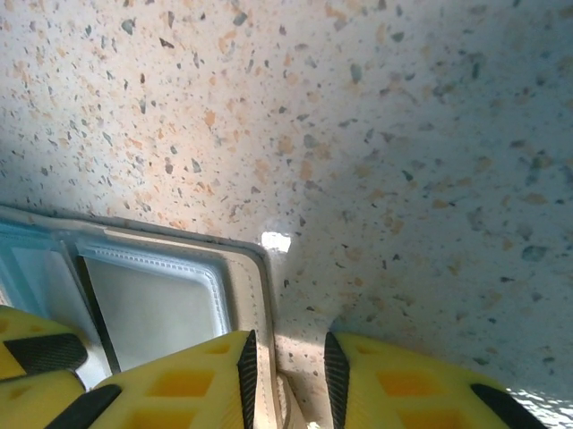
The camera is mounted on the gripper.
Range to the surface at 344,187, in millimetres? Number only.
73
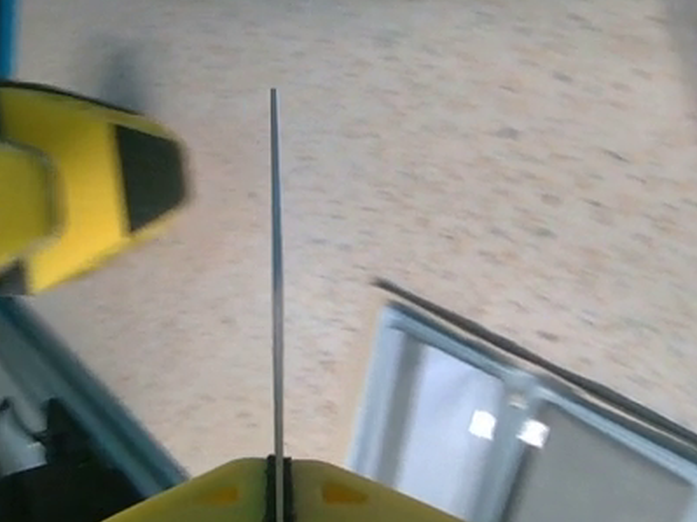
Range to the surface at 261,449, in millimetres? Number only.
379
